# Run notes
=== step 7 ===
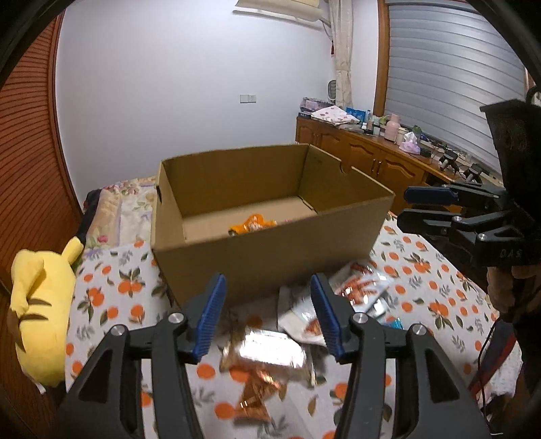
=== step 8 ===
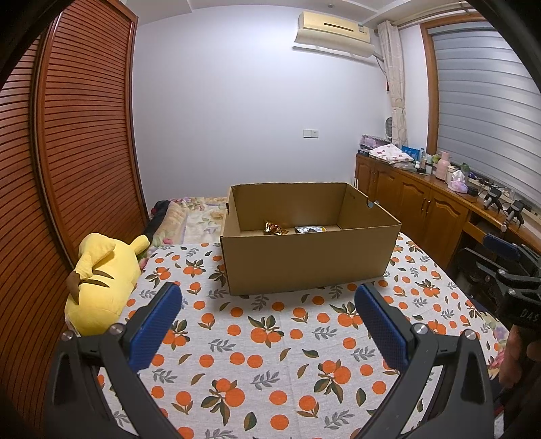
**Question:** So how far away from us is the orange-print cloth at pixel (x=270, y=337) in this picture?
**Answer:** Somewhere near 26.8 cm.

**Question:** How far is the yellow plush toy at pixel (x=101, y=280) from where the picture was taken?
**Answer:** It's about 41.2 cm away.

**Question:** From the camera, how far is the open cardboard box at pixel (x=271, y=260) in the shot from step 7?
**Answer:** 21.3 cm or so.

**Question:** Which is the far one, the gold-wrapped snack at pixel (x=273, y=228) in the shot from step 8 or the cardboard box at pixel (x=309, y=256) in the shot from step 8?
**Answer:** The more distant is the gold-wrapped snack.

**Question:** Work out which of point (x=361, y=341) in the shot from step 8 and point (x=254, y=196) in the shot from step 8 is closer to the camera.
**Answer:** Point (x=361, y=341) in the shot from step 8 is closer to the camera.

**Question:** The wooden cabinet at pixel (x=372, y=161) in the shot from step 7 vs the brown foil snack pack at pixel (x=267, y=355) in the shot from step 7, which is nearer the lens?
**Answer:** Looks like the brown foil snack pack.

